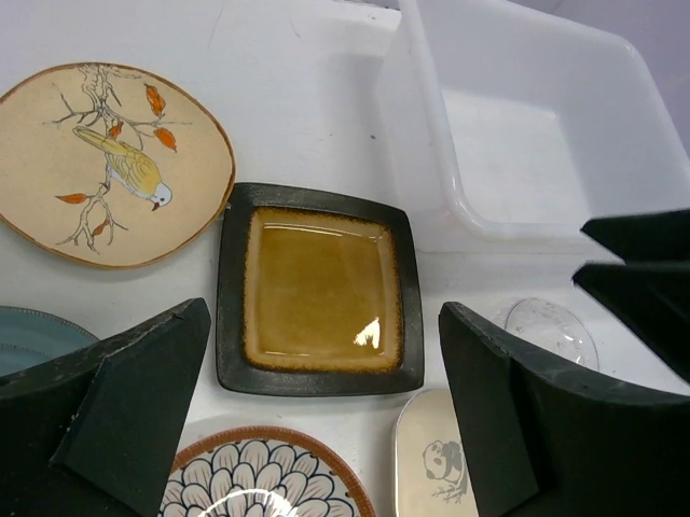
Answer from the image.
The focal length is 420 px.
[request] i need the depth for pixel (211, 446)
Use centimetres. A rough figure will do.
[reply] 31 centimetres
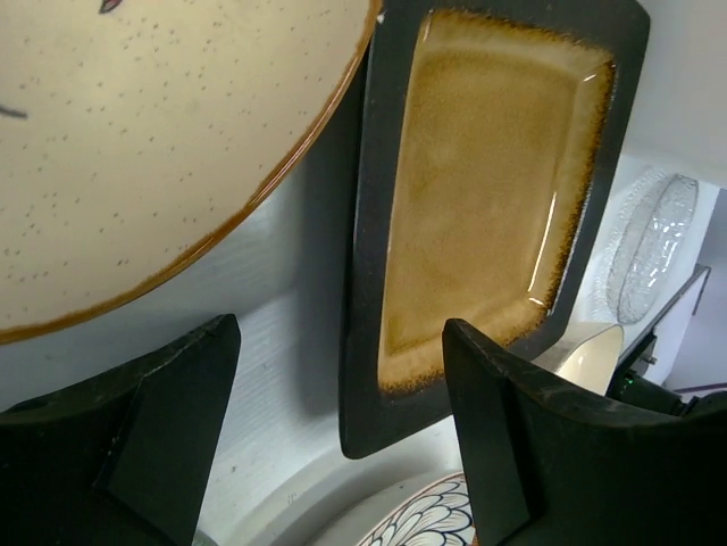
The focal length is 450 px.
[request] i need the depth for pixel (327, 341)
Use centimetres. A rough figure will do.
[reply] 19 centimetres
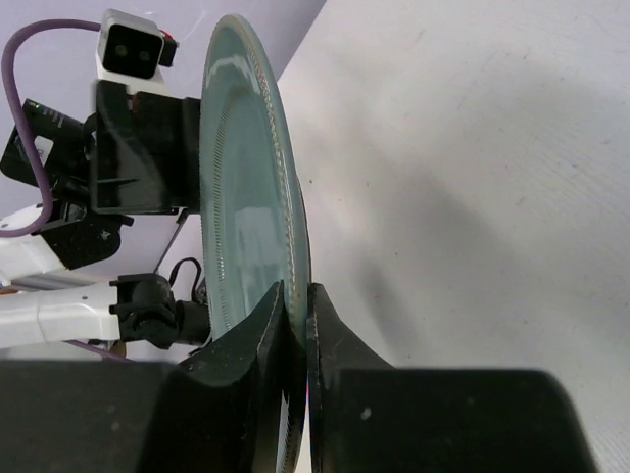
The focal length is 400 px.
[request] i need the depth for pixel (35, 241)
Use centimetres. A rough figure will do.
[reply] 40 centimetres
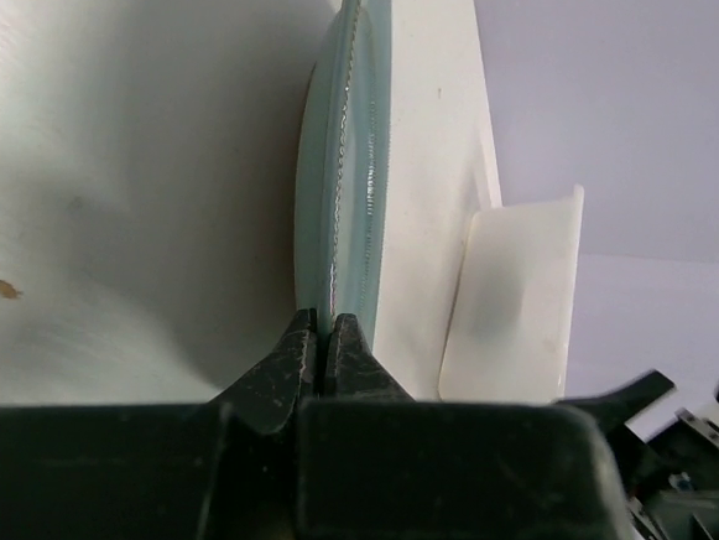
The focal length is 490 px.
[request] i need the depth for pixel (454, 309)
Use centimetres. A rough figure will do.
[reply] 58 centimetres
